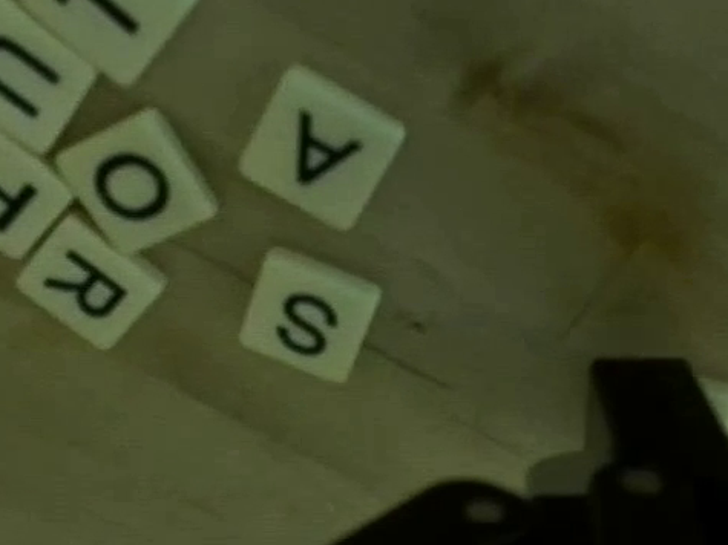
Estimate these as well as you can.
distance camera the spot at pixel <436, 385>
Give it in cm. 18.4cm
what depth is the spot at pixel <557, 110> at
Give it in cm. 15.5cm
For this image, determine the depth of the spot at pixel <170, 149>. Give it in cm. 16.8cm
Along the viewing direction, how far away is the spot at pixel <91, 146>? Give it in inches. 6.7in
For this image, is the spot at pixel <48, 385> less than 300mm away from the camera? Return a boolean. true
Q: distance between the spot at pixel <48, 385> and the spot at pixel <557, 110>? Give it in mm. 104mm
